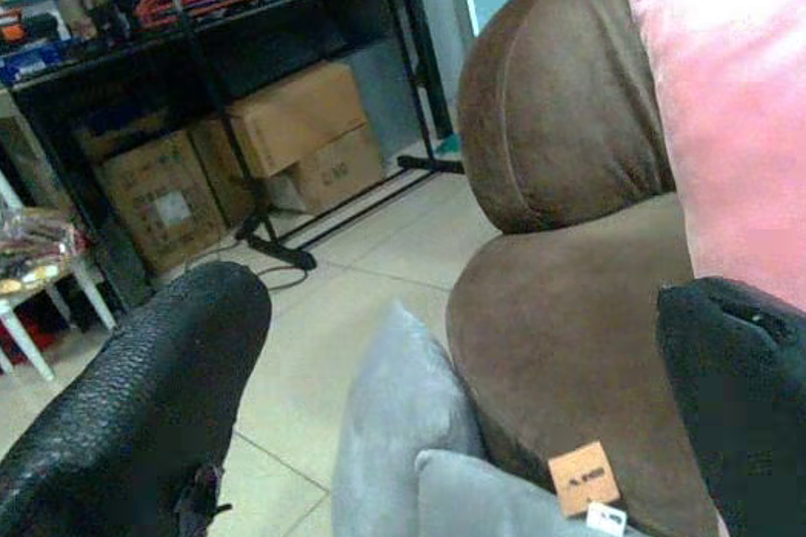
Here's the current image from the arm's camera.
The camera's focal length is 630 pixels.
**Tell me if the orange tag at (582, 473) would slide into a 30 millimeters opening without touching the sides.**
No.

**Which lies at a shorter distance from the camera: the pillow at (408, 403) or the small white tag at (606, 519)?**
The small white tag.

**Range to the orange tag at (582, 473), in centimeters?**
Around 47.4 centimeters.

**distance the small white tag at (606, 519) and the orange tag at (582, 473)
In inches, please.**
Around 1.7 inches.

